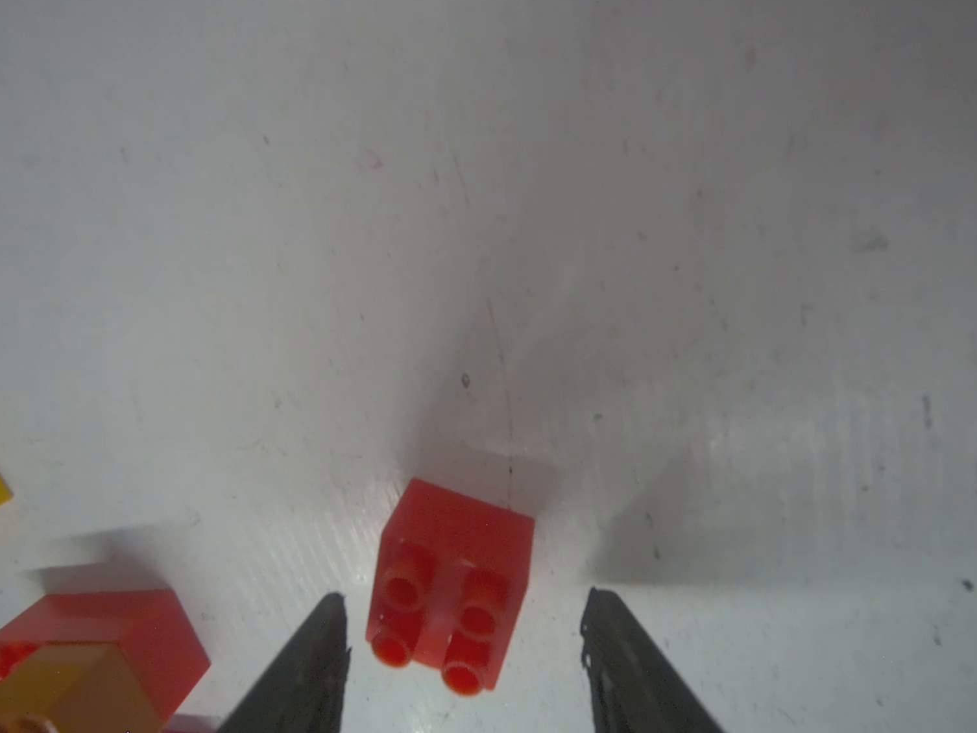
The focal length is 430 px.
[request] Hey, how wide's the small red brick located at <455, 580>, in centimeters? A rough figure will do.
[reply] 3
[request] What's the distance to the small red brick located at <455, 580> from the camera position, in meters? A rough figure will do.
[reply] 0.09
